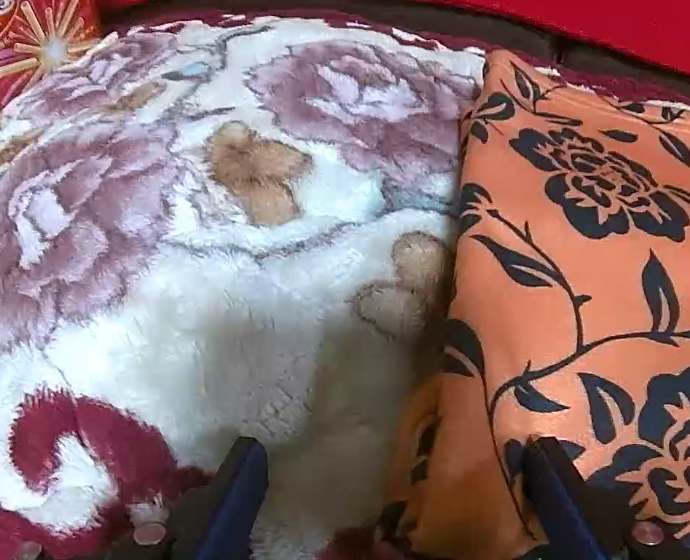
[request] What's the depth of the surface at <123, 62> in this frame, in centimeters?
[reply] 29.3cm or so.
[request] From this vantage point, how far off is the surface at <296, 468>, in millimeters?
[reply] Estimated at 119mm.
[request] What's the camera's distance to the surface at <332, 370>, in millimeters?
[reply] About 139mm.
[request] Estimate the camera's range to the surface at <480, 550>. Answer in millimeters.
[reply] About 87mm.
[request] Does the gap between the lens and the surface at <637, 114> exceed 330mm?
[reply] nope
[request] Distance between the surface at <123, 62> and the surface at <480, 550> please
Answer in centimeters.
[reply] They're about 37.7cm apart.
